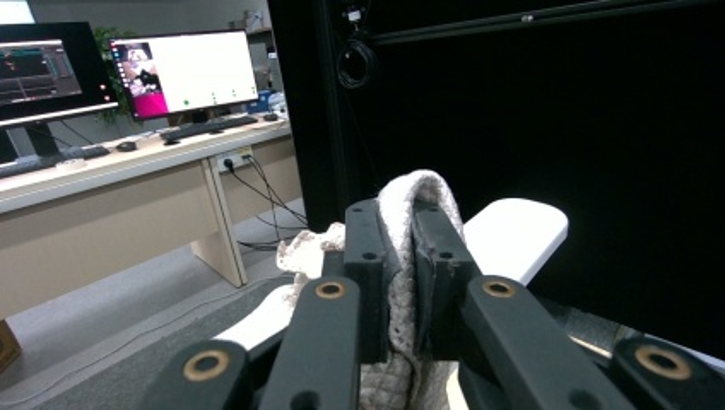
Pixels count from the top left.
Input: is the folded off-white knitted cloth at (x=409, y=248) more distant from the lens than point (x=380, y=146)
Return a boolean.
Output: False
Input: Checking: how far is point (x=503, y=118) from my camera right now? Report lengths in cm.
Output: Roughly 115.3 cm.
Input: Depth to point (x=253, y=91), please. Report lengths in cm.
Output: Maybe 197.0 cm.
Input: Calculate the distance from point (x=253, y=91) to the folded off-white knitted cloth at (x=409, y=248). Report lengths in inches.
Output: Best guess: 81.2 in.
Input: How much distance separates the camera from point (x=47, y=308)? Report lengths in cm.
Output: The depth is 186.7 cm.
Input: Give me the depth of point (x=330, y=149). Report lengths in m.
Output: That's 1.604 m.
